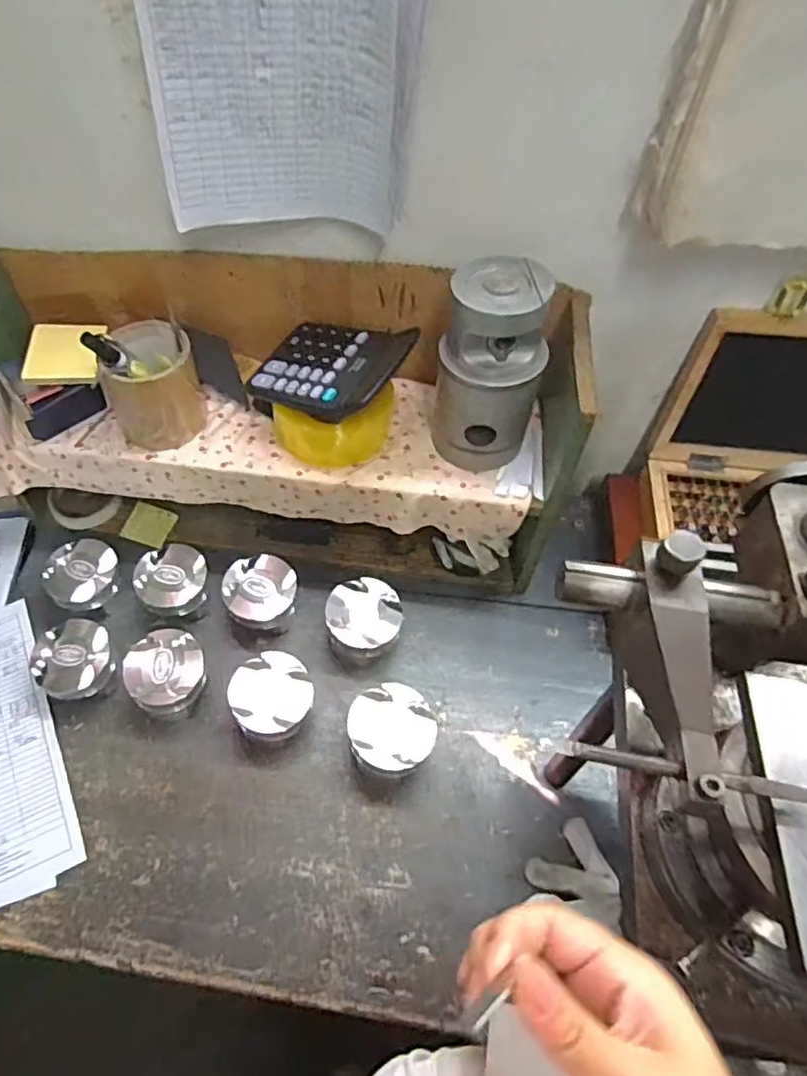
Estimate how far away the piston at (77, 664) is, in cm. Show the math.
Edges: (30, 665), (115, 665)
True span ~ 8.9 cm
Span in pixels = 115 - 30 = 85 px
Focal length ~ 630 px
Depth = focal length * true span / span in pixels = 630 * 8.9 / 85 = 66.0 cm
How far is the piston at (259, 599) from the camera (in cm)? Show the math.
Edges: (260, 554), (260, 634)
True span ~ 8.9 cm
Span in pixels = 634 - 554 = 80 px
Depth = focal length * true span / span in pixels = 630 * 8.9 / 80 = 70.1 cm
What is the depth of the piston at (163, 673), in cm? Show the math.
Edges: (163, 628), (164, 719)
True span ~ 9.3 cm
Span in pixels = sqrt((164 - 163)**2 + (719 - 628)**2) = 91 px
Depth = focal length * true span / span in pixels = 630 * 9.3 / 91 = 64.4 cm
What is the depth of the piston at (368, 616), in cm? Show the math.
Edges: (363, 576), (362, 664)
True span ~ 9.4 cm
Span in pixels = sqrt((363 - 362)**2 + (664 - 576)**2) = 88 px
Depth = focal length * true span / span in pixels = 630 * 9.4 / 88 = 67.3 cm
